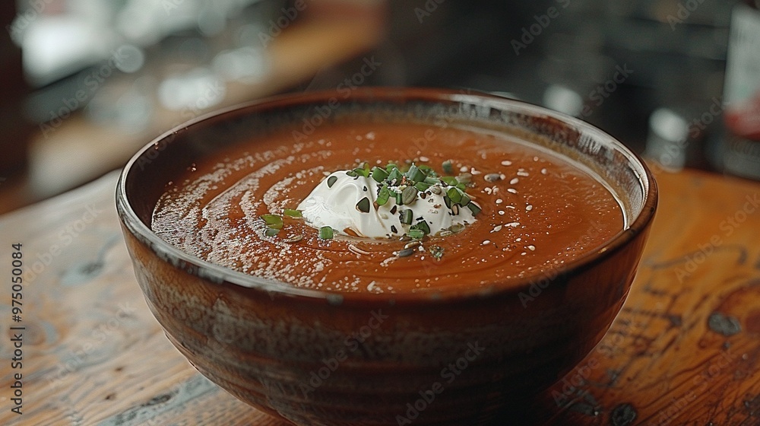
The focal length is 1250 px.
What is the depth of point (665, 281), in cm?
47.0
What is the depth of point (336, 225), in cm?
38.9
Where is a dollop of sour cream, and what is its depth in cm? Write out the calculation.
Location: (373, 216)
Opposite edges: (302, 202), (473, 216)
Size in pixels = √((473 − 302)² + (216 − 202)²) = 172 px
True size ≈ 5.4 cm
Depth = focal length × true size / size in pixels = 1250 × 5.4 / 172 = 39.2 cm
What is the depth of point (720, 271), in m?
0.477
